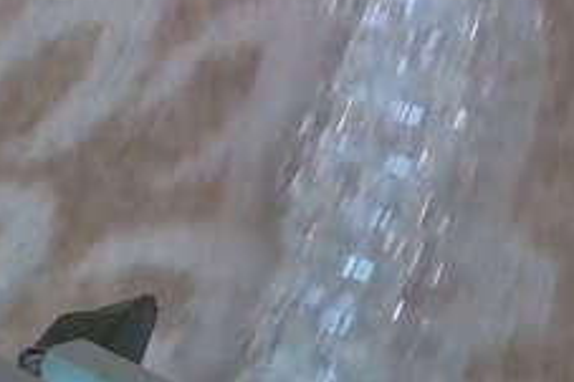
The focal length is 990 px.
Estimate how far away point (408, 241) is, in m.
0.250
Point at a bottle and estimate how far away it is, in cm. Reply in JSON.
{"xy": [388, 297], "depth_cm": 24.7}
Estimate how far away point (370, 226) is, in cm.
25.1
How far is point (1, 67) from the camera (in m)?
0.253
